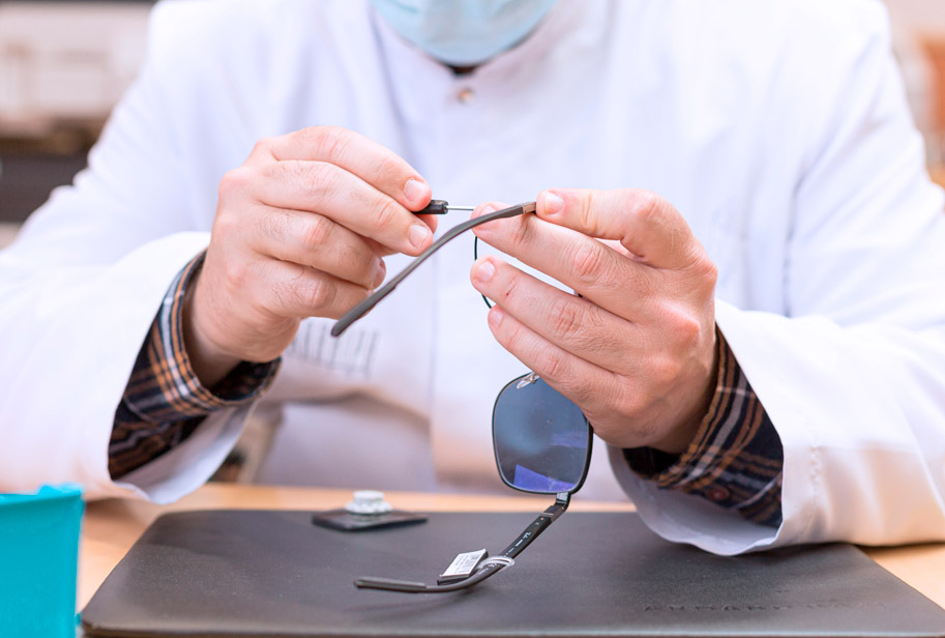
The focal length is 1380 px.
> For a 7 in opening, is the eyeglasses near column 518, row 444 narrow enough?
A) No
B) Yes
B
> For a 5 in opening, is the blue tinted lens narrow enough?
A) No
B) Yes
B
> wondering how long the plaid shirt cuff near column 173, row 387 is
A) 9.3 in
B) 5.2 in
B
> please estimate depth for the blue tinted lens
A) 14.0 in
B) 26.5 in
B
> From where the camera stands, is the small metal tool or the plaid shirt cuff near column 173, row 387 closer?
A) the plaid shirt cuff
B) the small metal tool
B
